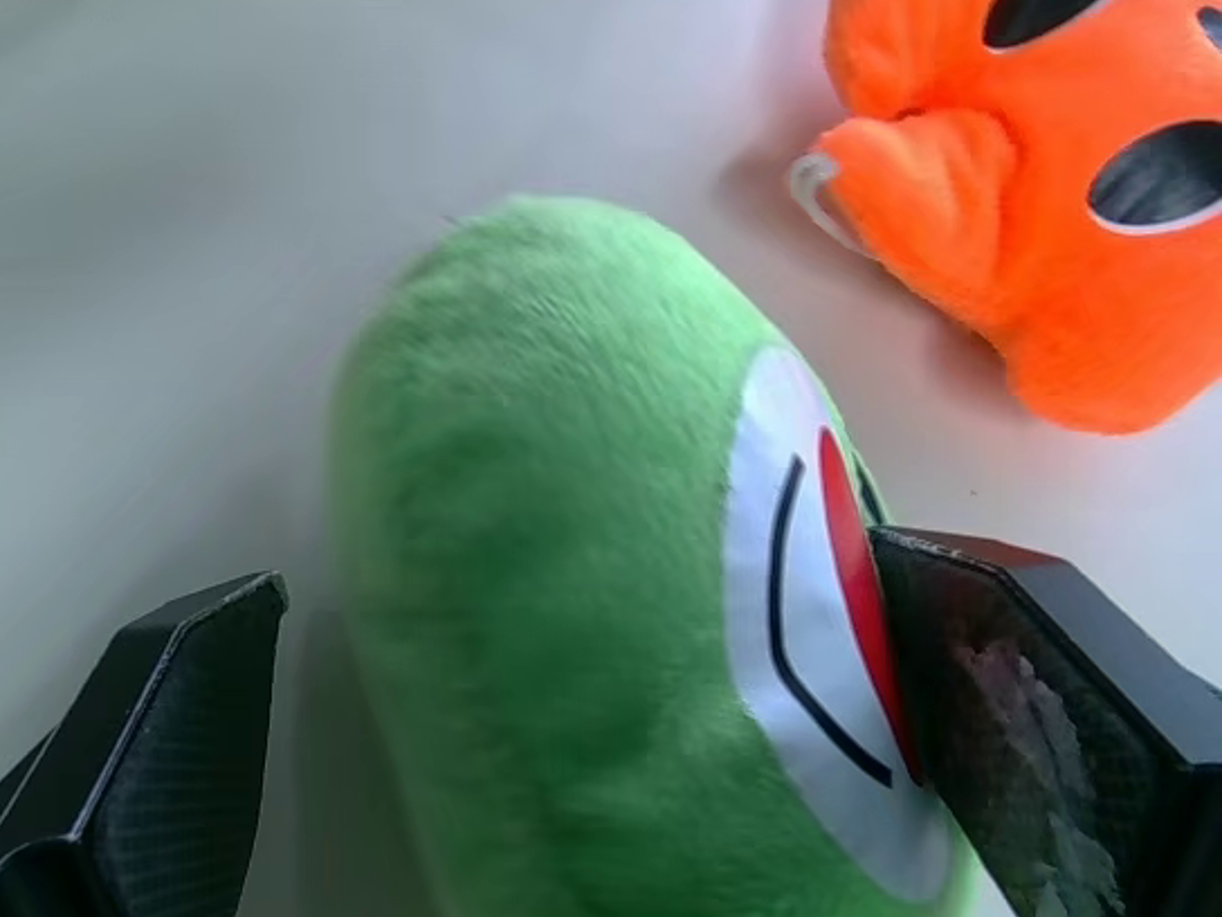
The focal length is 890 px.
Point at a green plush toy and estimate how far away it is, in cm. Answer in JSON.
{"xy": [600, 482], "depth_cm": 7.7}
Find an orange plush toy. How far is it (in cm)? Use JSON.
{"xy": [1025, 160], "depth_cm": 13.5}
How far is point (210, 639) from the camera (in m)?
0.08
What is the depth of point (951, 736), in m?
0.08
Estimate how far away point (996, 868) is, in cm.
7.8
